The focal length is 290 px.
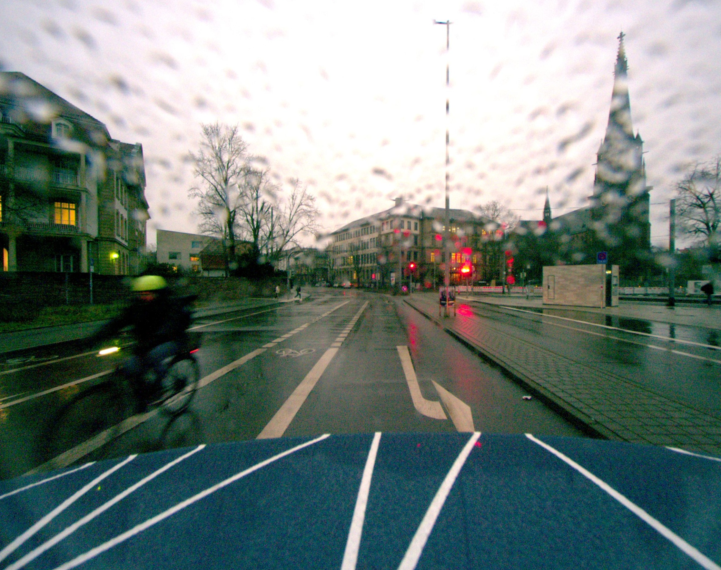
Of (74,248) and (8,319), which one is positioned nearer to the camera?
(8,319)

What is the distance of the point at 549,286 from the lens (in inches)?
791

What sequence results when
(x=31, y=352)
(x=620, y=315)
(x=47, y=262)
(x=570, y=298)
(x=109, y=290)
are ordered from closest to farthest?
(x=31, y=352) < (x=620, y=315) < (x=570, y=298) < (x=109, y=290) < (x=47, y=262)

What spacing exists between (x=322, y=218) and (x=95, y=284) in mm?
21720

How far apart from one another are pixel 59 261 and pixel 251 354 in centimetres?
3698

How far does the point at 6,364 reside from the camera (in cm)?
754

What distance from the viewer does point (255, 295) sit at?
34205 mm

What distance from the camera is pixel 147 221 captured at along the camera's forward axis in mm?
65254

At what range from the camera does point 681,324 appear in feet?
35.5

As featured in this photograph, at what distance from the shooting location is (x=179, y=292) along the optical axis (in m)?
26.9

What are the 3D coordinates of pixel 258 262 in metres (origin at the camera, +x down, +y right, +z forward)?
(-2.51, -11.22, 33.60)

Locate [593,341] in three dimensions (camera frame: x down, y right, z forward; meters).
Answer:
(3.57, 14.86, 17.64)

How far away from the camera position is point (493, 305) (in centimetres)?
2141

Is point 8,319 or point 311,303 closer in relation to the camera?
point 8,319

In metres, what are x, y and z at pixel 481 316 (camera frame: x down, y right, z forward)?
(1.54, 5.98, 13.92)

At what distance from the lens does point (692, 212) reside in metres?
37.9

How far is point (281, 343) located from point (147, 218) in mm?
71827

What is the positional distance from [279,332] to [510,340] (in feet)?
25.1

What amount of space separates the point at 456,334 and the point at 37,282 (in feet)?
90.6

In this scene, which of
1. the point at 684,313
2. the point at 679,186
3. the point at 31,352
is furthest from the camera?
the point at 679,186

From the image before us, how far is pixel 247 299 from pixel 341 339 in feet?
79.1

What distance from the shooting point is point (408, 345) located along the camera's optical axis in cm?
790

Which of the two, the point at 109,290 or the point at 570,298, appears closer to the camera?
the point at 570,298
